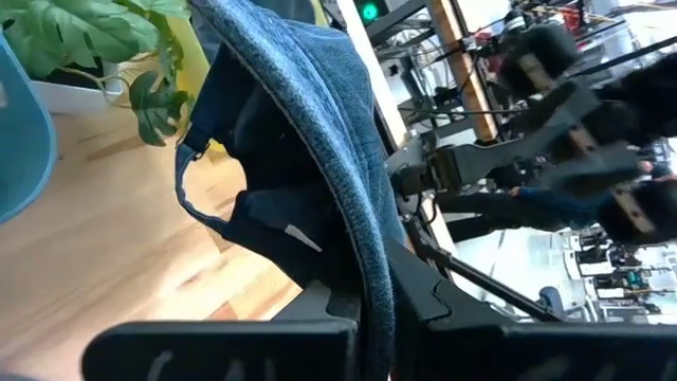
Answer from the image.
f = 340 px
1. Based on this photo, what's the distance between the spot at (86,17) and the spot at (557,142)? I need it in cm.
34.4
2. Estimate the distance between the camera and the spot at (195,238). I need it in cm.
35.7
3. What distance is the spot at (107,137) from the camera at? I need it in cm.
31.5
4. From the camera's point of view, is the spot at (557,142) more than 20cm away?
yes
5. Range to the spot at (439,168)? I need it in cm.
62.5
6. Check: the spot at (656,182) nearer than 16cm to camera?
no
7. Distance, the spot at (49,182) to the spot at (439,168)? I need it in cm.
54.5
